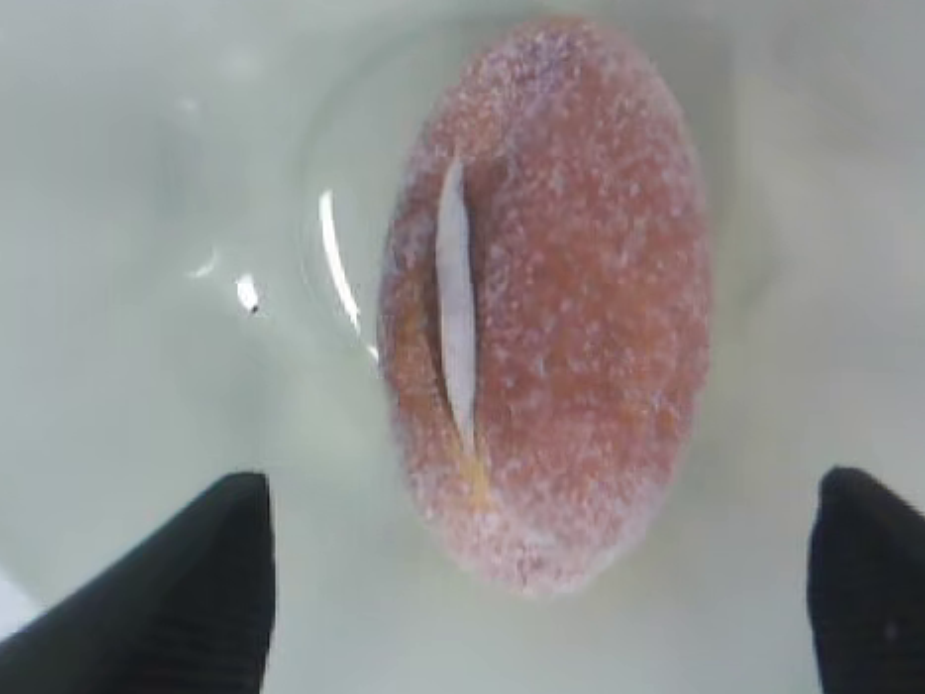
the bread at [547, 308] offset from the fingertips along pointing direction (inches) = 1.8
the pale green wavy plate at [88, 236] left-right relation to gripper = left
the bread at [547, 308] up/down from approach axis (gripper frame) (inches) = up by 0.4
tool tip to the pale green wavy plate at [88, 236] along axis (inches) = 3.2
